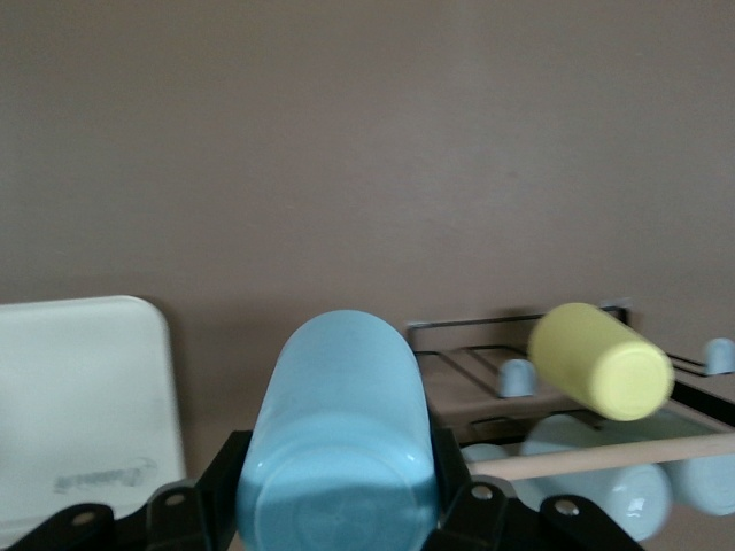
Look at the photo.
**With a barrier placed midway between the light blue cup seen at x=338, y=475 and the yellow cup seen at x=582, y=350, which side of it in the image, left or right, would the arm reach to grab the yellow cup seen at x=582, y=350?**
right

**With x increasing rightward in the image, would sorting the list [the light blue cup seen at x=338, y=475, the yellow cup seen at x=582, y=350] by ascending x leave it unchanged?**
yes

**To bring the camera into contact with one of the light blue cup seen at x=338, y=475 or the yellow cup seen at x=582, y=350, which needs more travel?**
the yellow cup

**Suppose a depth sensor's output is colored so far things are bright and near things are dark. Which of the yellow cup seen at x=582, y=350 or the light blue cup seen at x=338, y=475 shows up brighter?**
the yellow cup

